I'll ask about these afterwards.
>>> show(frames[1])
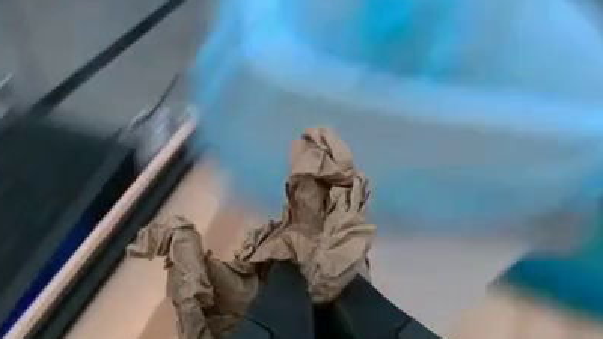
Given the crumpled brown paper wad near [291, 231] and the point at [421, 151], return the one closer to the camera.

The crumpled brown paper wad near [291, 231] is nearer.

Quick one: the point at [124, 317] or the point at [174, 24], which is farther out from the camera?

Probably the point at [174, 24].

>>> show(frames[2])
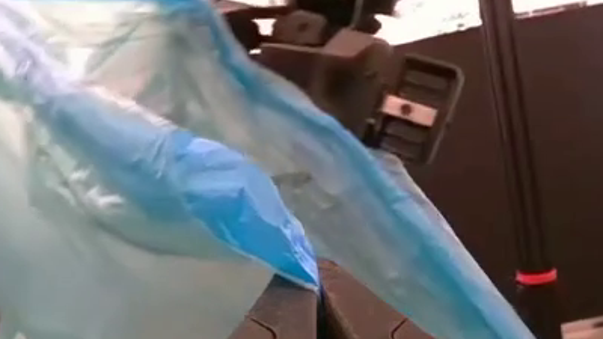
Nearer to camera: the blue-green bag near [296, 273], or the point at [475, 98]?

It's the blue-green bag near [296, 273].

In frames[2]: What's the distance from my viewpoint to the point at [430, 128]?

10.5 in or so.

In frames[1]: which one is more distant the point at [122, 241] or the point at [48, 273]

the point at [48, 273]

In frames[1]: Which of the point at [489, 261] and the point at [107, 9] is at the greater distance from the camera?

The point at [107, 9] is the more distant one.

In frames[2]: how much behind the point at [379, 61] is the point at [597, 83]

Roughly 97.5 in.

